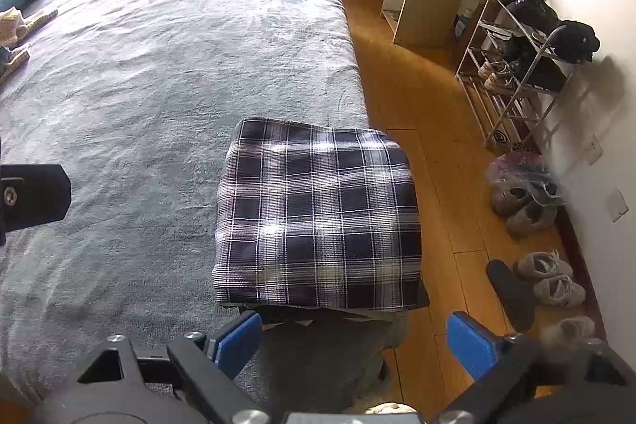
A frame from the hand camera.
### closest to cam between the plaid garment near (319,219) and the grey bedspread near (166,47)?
The plaid garment.

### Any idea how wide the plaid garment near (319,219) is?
24.6 cm.

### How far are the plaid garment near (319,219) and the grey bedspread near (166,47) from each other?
63.0 cm.

